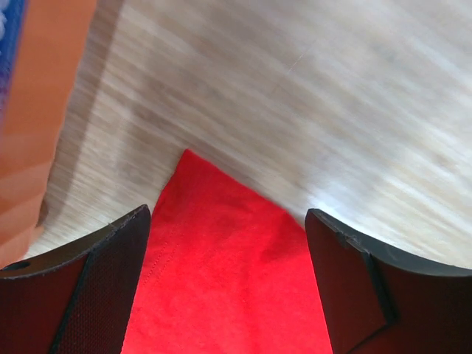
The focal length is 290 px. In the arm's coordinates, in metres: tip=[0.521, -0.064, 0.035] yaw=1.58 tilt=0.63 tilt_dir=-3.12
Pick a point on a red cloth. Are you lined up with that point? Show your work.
Red cloth: at (226, 285)
Where the gripper would land if lowered straight down: (230, 201)
Gap right in the picture ≈ -0.003 m
Gap up in the picture ≈ -0.057 m
Picture right, in the arm's axes = (cos(yaw), sin(yaw)) = (cos(1.58), sin(1.58)) = (-0.009, 1.000)
Picture up, in the arm's axes = (-sin(yaw), cos(yaw)) = (-1.000, -0.009)
Move = gap right × picture right + gap up × picture up = -0.003 × (-0.009, 1.000) + (-0.057) × (-1.000, -0.009) = (0.057, -0.002) m
Goal = tip + move = (0.521, -0.064) + (0.057, -0.002) = (0.578, -0.066) m
Length of the move = √(0.057² + (-0.002)²) = 0.057 m
Lined up (within 0.02 m)? 0.057 ≥ 0.02, so no
